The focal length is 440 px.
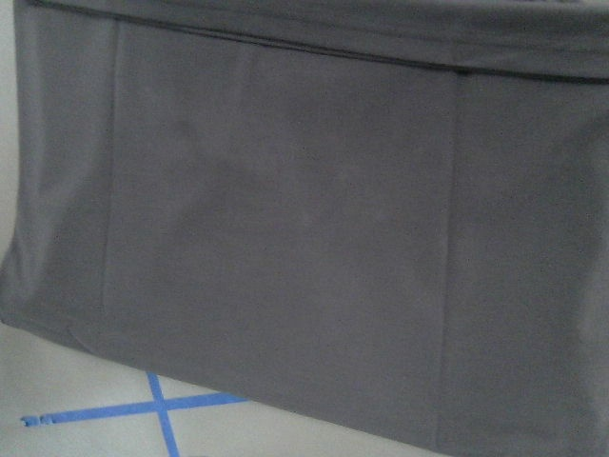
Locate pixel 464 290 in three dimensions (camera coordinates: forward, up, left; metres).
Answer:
(0.302, -0.044, -0.109)

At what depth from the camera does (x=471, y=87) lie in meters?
0.288

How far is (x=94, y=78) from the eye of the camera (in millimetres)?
357

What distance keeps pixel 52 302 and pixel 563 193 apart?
41.4 centimetres

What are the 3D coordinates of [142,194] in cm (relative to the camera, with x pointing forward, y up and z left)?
(35.6, 2.6, 13.2)

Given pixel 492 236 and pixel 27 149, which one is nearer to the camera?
pixel 492 236

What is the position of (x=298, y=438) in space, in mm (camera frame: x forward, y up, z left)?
(346, -166, 6)

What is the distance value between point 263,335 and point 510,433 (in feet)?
0.619

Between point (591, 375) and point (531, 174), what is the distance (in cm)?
13.8

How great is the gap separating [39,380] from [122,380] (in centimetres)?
9.1

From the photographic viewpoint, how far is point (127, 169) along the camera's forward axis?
0.357 meters

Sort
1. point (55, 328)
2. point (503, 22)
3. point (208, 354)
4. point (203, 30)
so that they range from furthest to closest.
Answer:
point (55, 328)
point (208, 354)
point (203, 30)
point (503, 22)

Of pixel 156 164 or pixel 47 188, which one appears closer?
pixel 156 164

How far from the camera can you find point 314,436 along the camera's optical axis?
0.342 m

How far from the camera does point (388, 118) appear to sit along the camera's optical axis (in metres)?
0.303

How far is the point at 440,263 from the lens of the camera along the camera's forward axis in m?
0.305

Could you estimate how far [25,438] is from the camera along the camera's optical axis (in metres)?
0.420

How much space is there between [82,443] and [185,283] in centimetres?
19.3

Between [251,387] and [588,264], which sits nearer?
[588,264]

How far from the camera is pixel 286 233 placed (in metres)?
0.329

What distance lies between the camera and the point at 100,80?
356 millimetres

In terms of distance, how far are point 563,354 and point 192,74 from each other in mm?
328

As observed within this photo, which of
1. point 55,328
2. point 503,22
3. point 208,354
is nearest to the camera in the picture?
point 503,22
